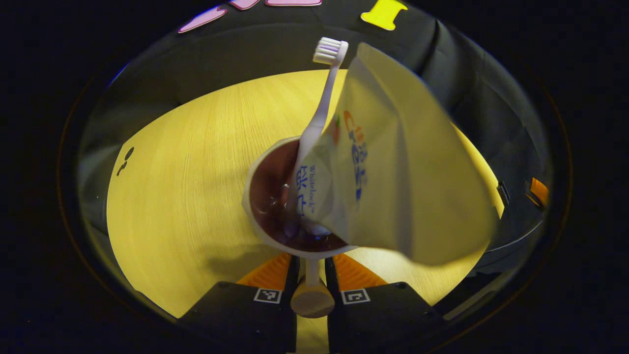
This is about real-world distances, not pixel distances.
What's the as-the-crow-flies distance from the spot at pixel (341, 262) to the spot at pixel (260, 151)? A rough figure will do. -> Approximately 0.20 m
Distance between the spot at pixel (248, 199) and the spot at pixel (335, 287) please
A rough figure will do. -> Approximately 0.07 m
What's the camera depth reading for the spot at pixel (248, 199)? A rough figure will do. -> Approximately 0.08 m
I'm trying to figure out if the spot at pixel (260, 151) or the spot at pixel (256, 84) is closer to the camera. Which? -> The spot at pixel (260, 151)
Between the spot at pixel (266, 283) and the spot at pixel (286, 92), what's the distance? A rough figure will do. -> Approximately 0.39 m
